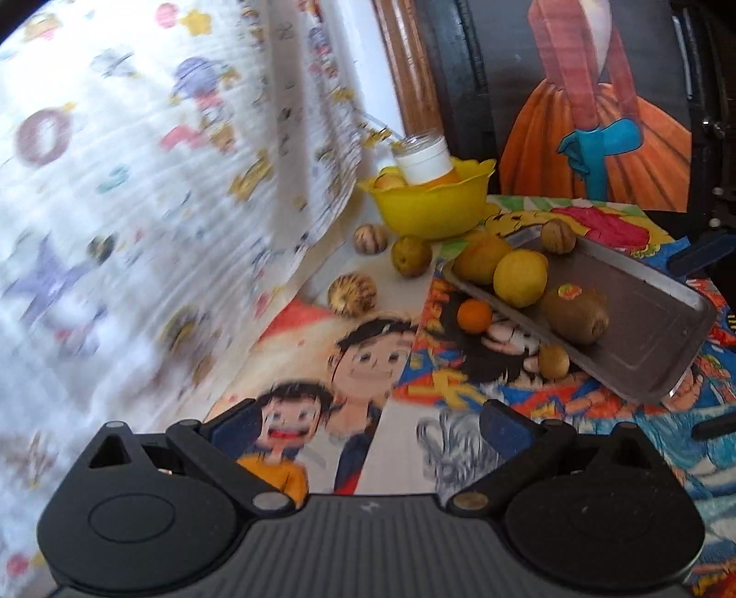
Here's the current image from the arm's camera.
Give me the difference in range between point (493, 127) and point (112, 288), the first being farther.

Roughly 560 millimetres.

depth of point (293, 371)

321 millimetres or so.

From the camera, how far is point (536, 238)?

437 millimetres.

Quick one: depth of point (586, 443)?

78 millimetres from the camera.

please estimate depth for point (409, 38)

Looks like 463 millimetres.

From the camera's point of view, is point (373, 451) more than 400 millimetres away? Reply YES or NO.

NO

